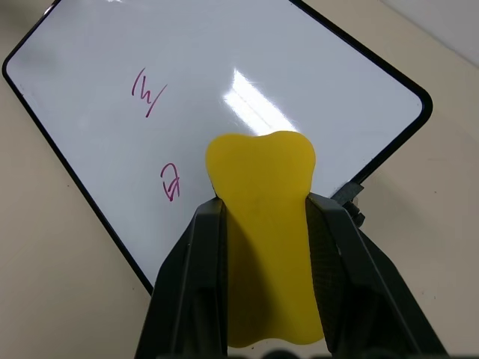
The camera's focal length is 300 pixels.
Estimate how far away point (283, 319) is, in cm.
8.9
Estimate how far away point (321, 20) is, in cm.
14.6
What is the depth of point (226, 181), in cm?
9.9
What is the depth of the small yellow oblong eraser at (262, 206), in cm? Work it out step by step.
Real span: about 6.6 cm
Opposite edges: (259, 136), (269, 338)
Span in the image = sqrt((269 - 259)^2 + (338 - 136)^2) = 202 px
Depth = focal length * real span / span in the image = 300 * 6.6 / 202 = 9.8 cm
